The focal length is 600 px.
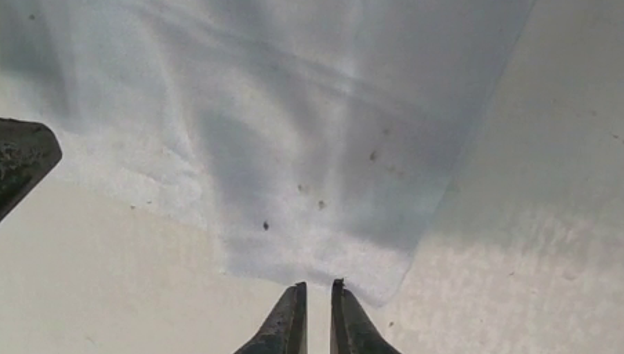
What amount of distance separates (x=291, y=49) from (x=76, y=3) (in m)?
0.062

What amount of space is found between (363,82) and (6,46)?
10.8cm

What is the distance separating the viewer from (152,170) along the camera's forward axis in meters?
0.181

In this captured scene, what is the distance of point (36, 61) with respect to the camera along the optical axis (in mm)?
178

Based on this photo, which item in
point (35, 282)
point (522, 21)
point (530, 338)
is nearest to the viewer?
point (522, 21)

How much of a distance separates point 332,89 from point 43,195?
11.3 cm

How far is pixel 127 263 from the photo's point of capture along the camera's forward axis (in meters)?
0.203

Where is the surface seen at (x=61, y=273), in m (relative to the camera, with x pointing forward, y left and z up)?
(0.217, 0.092, -0.035)

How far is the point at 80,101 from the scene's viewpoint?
178 mm

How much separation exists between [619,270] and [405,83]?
7.0 centimetres

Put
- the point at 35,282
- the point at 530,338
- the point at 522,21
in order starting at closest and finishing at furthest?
the point at 522,21
the point at 530,338
the point at 35,282

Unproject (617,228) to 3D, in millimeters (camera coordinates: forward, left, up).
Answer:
(139, -73, -12)

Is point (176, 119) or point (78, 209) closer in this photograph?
point (176, 119)

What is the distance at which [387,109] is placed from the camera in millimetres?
147

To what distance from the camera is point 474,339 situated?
167 millimetres

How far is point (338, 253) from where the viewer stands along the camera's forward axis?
17.0cm

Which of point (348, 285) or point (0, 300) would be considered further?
point (0, 300)

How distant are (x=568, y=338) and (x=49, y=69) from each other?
165 mm

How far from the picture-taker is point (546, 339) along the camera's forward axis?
158mm

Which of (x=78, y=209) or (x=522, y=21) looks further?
(x=78, y=209)

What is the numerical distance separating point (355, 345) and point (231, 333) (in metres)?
0.109

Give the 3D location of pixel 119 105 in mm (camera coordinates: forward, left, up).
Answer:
(174, 55, 20)

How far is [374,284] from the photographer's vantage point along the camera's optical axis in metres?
0.170
